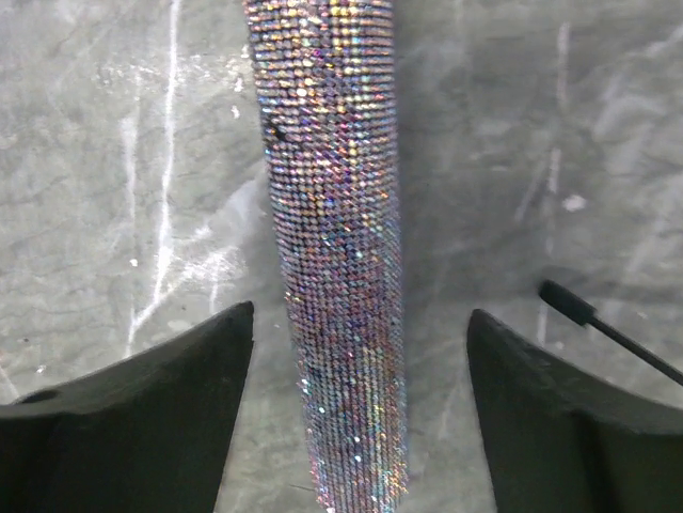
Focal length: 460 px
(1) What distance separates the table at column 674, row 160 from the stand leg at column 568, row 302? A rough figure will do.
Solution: About 7 cm
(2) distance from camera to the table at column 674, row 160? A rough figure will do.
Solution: About 16 cm
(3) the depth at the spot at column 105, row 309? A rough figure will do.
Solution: About 18 cm
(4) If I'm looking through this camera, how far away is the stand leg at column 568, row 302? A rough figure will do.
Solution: About 16 cm
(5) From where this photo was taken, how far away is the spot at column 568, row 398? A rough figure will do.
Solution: About 7 cm
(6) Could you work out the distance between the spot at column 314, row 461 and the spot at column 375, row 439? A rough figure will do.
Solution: About 3 cm
